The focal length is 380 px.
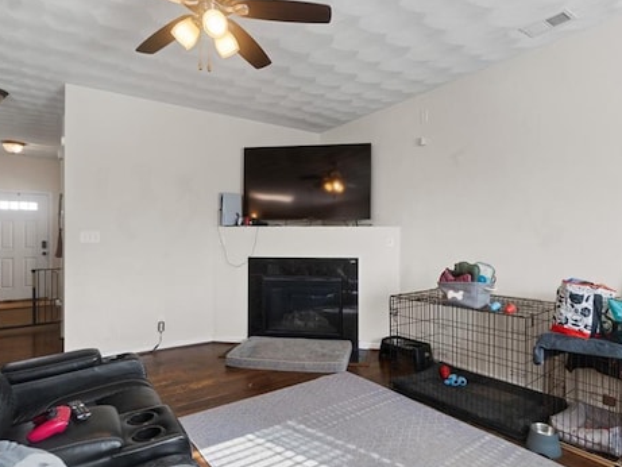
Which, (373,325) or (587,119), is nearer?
(587,119)

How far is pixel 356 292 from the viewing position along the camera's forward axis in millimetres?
3990

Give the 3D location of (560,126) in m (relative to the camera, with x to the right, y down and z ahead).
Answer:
(1.82, -0.78, 2.72)

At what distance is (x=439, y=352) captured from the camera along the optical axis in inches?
140

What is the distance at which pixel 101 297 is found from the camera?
3.79 meters

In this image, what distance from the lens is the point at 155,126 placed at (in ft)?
13.4

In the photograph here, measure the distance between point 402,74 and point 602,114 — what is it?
1548 mm

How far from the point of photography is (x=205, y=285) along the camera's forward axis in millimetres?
4374

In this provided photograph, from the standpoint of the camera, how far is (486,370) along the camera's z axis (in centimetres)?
317

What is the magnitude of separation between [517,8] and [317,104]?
2122 millimetres

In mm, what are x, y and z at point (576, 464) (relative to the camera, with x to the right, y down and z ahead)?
(1429, 1243, 1980)

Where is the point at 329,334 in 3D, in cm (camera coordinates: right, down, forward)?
(21, 107, 403)

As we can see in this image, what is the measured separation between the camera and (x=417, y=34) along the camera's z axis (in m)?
2.67

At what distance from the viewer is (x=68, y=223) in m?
3.66

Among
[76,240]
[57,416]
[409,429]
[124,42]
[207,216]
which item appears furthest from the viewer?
[207,216]

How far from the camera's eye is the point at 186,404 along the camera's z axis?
2.78m

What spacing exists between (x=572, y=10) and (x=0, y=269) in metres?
8.76

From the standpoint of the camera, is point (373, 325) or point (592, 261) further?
point (373, 325)

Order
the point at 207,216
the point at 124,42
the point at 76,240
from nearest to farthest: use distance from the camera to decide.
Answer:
the point at 124,42 < the point at 76,240 < the point at 207,216

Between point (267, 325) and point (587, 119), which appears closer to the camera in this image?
point (587, 119)

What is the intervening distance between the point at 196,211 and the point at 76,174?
3.81 ft

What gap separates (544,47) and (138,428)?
3464mm

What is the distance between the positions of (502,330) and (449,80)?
2238 mm
